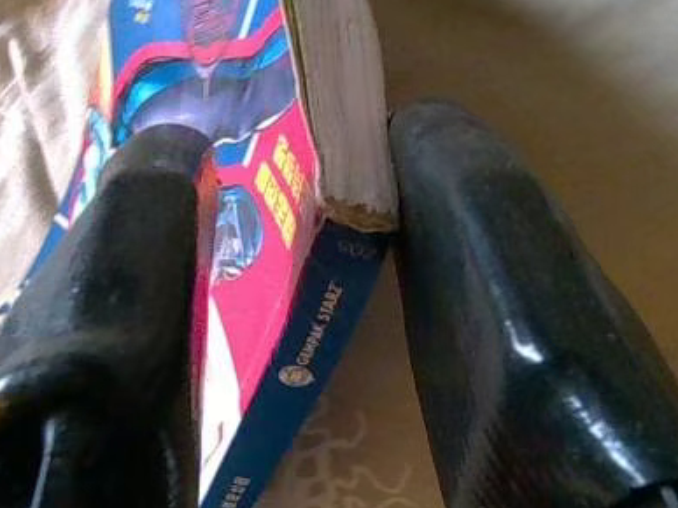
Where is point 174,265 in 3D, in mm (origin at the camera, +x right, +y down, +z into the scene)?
(-15, 1, 64)

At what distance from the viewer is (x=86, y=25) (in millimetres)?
269

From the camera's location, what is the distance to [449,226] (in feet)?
0.23

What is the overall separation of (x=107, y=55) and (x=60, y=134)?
0.06 meters

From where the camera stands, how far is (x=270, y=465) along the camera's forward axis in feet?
0.45

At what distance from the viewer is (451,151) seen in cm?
7.7

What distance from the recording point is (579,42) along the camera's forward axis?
15.8cm

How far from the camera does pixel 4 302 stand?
30.1 cm

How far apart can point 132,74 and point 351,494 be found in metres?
0.14

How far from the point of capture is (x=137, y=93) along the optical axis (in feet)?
0.68

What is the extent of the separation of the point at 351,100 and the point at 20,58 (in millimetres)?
254

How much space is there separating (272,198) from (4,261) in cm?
23.0

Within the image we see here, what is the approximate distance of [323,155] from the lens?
0.08m

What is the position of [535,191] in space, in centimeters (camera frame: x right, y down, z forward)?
(1.9, -0.6, 7.1)

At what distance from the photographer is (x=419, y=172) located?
0.08 meters

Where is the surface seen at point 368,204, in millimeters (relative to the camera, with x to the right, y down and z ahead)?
(3, -6, 82)
